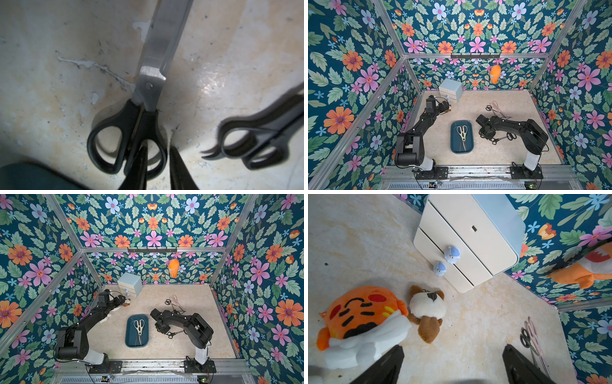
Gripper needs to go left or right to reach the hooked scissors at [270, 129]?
right
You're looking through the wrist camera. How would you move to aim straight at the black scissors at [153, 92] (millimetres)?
left 1, then up 56
